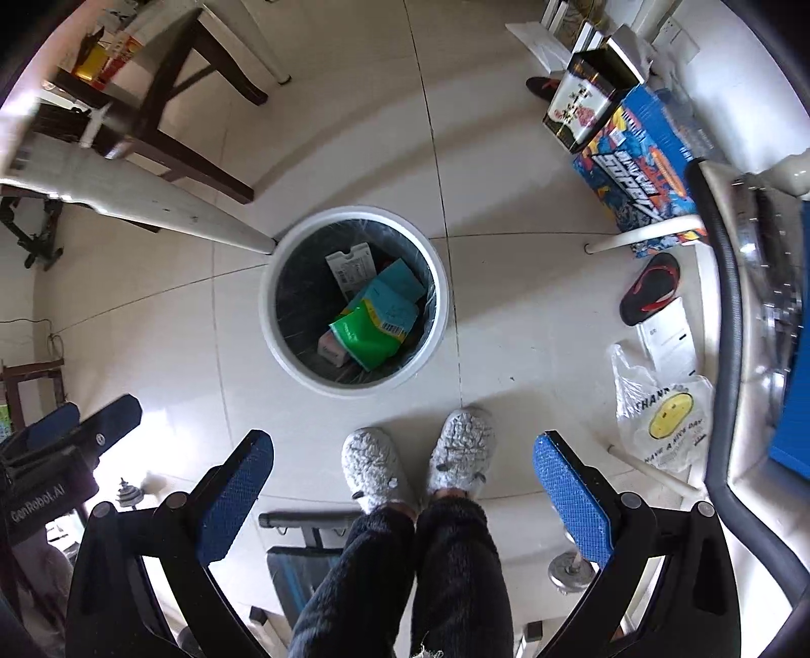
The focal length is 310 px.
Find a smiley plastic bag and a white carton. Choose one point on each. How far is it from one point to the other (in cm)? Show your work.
Smiley plastic bag: at (663, 420), depth ≈ 50.0 cm
White carton: at (352, 269), depth ≈ 51.5 cm
Difference across the image ≈ 73.3 cm
Depth difference = 51.5 - 50.0 = 1.5 cm
Distance = sqrt(difference across the image^2 + depth difference^2) = sqrt(73.3^2 + 1.5^2) = 73.3 cm
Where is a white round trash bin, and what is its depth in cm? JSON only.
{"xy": [268, 324], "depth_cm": 40.0}
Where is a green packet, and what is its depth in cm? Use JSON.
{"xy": [364, 337], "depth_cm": 41.3}
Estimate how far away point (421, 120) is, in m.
0.62
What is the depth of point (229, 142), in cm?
67.7
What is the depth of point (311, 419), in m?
0.69
